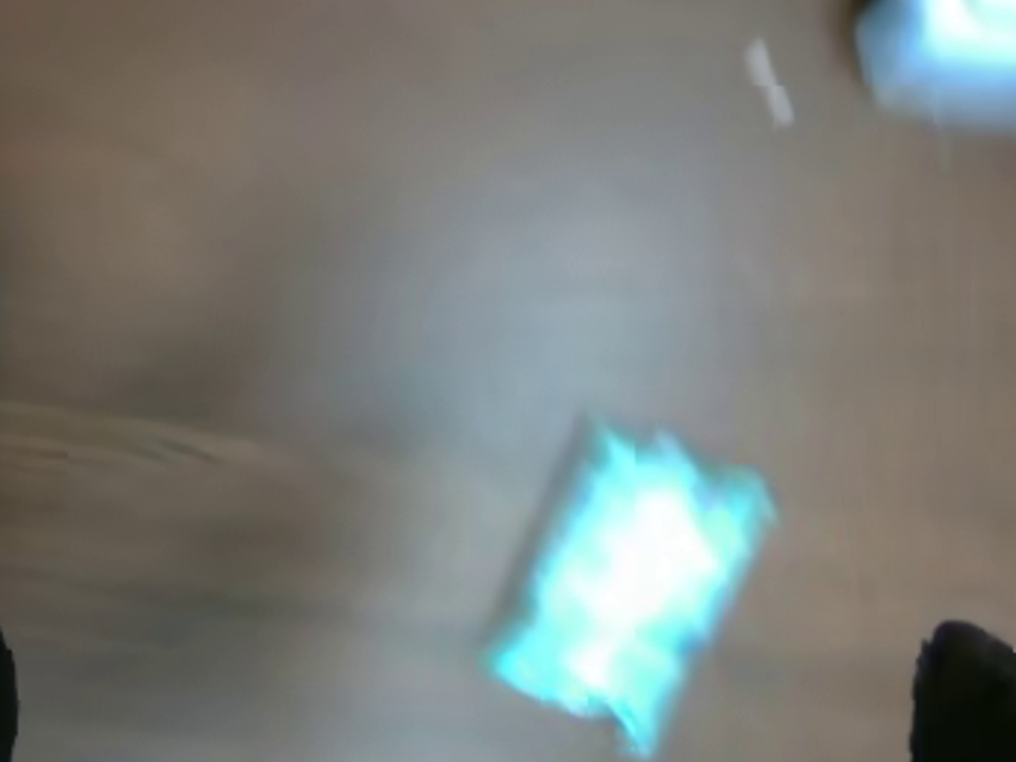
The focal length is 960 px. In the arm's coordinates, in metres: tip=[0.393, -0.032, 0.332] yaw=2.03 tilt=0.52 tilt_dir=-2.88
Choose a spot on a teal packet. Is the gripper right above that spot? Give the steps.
Teal packet: at (660, 515)
Where the gripper would land: (362, 453)
Offset right in the picture ≈ 0.128 m
Offset up in the picture ≈ -0.024 m
Picture right, in the arm's axes = (cos(yaw), sin(yaw)) = (cos(2.03), sin(2.03)) = (-0.443, 0.896)
Picture up, in the arm's axes = (-sin(yaw), cos(yaw)) = (-0.896, -0.443)
Move = offset right × picture right + offset up × picture up = 0.128 × (-0.443, 0.896) + (-0.024) × (-0.896, -0.443) = (-0.035, 0.125) m
New position = tip + move = (0.393, -0.032) + (-0.035, 0.125) = (0.358, 0.093) m
Length of the move = √((-0.035)² + 0.125²) = 0.130 m
Lined up (within 0.02 m)? 0.130 ≥ 0.02, so no
